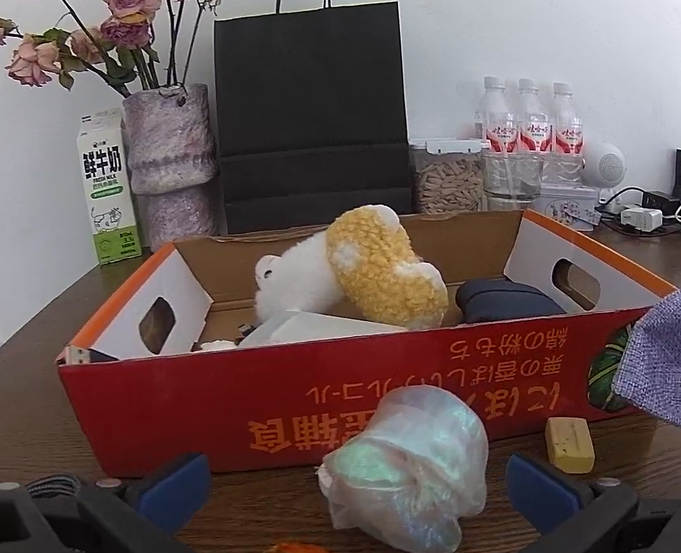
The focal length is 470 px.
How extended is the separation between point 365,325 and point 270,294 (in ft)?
0.288

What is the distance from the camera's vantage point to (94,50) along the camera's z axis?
0.558 m

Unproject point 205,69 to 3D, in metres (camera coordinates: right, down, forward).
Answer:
(-0.210, -0.331, 0.663)

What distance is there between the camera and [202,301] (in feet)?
1.292

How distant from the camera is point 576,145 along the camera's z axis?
670mm

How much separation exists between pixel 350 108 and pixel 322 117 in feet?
0.127

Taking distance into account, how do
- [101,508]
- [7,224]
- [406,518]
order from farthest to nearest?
[7,224]
[406,518]
[101,508]

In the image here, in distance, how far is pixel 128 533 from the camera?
6.8 cm

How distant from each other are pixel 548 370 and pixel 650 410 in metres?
0.058

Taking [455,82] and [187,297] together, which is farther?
[455,82]

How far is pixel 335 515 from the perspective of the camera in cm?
15.5

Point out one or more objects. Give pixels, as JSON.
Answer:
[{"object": "white flat packet", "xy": [319, 328]}]

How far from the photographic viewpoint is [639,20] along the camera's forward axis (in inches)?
25.04

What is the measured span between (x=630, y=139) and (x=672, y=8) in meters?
0.315

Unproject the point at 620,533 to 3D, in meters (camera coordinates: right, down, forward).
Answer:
(0.056, 0.050, 0.071)

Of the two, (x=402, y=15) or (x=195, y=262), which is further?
(x=402, y=15)

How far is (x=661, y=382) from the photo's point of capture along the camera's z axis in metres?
0.156

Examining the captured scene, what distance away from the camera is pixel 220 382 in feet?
0.625
